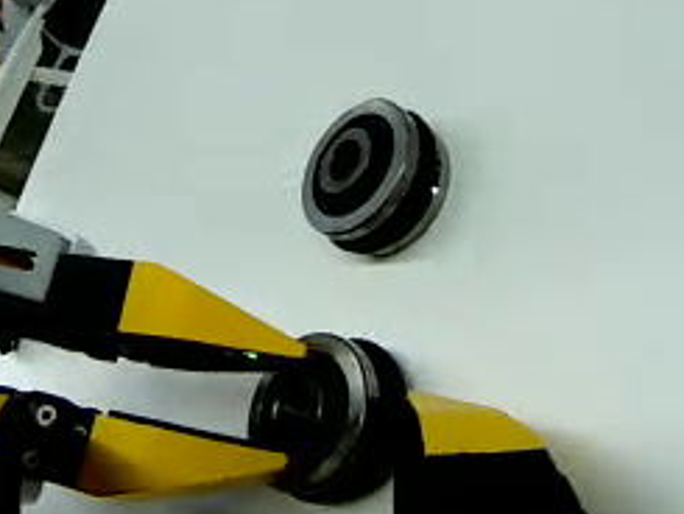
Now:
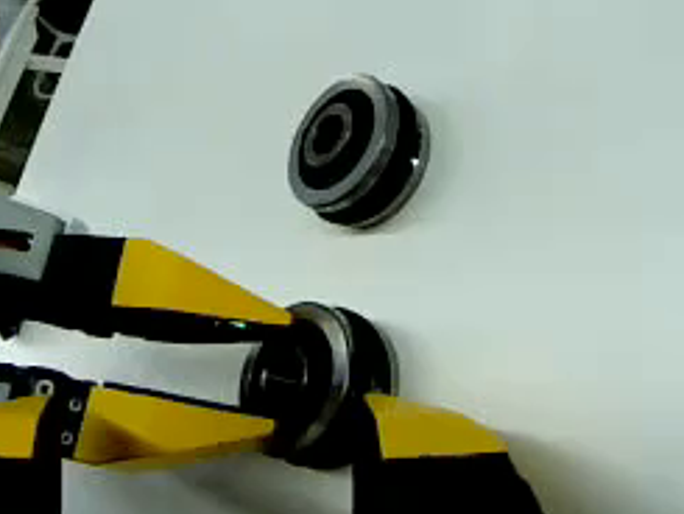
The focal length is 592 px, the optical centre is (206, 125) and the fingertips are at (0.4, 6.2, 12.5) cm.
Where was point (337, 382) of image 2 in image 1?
[353, 416]
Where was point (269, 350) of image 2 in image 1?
[281, 381]
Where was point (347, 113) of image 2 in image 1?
[365, 138]
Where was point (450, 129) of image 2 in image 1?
[471, 157]
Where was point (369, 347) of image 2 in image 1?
[387, 380]
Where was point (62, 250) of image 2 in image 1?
[67, 270]
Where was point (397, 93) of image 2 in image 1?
[417, 119]
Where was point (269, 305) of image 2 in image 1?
[281, 336]
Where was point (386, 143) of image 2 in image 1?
[406, 171]
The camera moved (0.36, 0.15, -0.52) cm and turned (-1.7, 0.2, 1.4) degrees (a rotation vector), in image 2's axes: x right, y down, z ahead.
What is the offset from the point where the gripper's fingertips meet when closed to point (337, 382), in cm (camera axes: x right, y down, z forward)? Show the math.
Match in image 1: (353, 416)
Lens distortion: too large to triangulate
Depth ≈ 12.5 cm
Right of the camera ≈ 3.0 cm
Down from the camera ≈ 5.9 cm
Offset = (right, down, depth) - fingertips = (3.0, 5.9, 12.5) - (0.4, 6.2, 12.5) = (2.6, -0.3, 0.0) cm
Between the fingers? maybe
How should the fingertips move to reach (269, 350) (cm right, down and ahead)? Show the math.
Match in image 1: (281, 381)
Lens distortion: too large to triangulate
Depth ≈ 14.7 cm
Right of the camera ≈ 1.6 cm
Down from the camera ≈ 5.9 cm
Offset = (right, down, depth) - fingertips = (1.6, 5.9, 14.7) - (0.4, 6.2, 12.5) = (1.2, -0.3, 2.2) cm
Between the fingers? no
